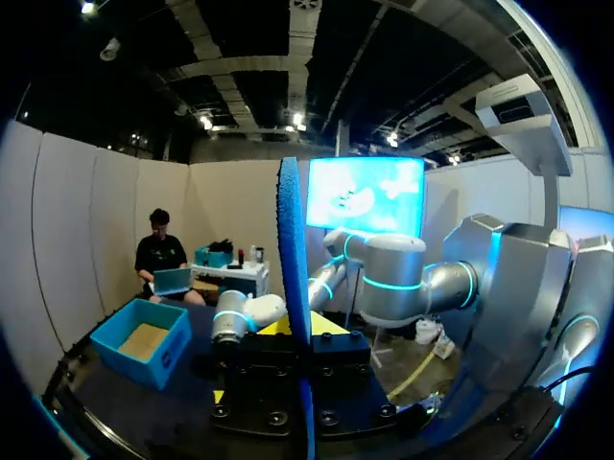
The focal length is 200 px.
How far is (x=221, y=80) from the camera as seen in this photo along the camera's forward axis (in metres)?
3.190

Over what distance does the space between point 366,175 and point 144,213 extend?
2.639 metres

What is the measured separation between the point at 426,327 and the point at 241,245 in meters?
2.461

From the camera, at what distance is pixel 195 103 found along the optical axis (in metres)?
3.853

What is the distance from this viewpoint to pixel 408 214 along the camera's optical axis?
143.0cm

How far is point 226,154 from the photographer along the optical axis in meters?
5.960

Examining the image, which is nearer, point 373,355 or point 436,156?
point 373,355

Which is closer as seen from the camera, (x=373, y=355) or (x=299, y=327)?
(x=299, y=327)

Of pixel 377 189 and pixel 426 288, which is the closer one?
pixel 426 288

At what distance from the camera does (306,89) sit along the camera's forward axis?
11.958 ft

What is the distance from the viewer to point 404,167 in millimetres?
1379

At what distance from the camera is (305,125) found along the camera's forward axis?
16.941 ft

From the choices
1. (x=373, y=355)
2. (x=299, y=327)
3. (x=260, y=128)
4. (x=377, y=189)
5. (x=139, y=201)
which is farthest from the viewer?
(x=260, y=128)

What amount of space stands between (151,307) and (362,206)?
162.4cm

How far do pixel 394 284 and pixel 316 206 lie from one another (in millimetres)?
1600

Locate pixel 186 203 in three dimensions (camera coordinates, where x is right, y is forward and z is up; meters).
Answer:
(-1.693, 2.520, 0.446)

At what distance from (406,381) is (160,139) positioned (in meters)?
7.152

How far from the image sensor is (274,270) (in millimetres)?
2419

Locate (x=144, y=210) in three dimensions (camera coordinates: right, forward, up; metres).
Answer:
(-2.092, 2.016, 0.320)

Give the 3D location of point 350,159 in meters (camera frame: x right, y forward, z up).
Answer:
(0.386, 1.619, 0.643)

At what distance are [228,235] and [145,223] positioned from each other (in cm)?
120.6

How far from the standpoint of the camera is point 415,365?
145.8 centimetres

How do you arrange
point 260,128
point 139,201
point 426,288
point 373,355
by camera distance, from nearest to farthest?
point 426,288
point 373,355
point 139,201
point 260,128
